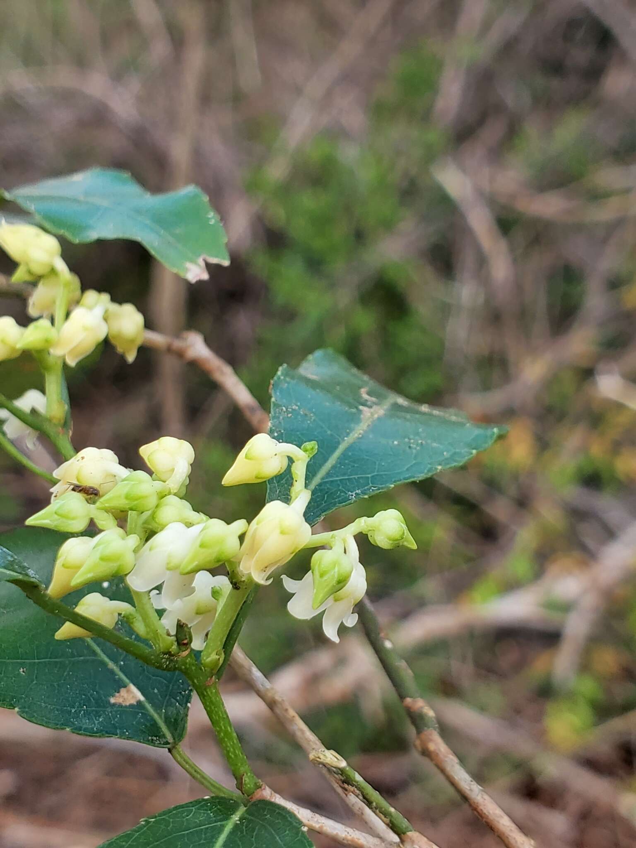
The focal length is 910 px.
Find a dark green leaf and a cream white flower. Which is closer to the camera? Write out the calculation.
Dark green leaf: at (362, 433), depth: about 10.3 cm
Cream white flower: at (333, 603), depth: about 8.2 cm
Depths: 8.2 < 10.3
Answer: cream white flower
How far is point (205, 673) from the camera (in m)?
0.079
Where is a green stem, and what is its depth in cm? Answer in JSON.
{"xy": [97, 628], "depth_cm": 7.2}
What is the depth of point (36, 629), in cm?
9.3
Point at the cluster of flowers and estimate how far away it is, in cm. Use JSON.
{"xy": [199, 538], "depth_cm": 7.3}
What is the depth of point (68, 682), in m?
0.093
